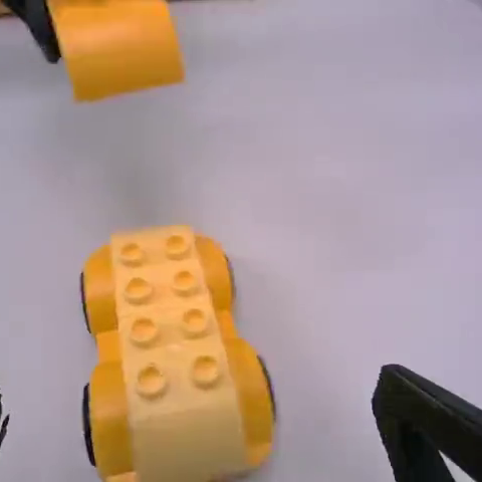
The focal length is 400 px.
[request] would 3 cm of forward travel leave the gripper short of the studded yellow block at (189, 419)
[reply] No
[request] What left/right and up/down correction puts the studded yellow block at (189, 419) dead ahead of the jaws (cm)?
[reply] Left 0.0 cm; down 2.2 cm
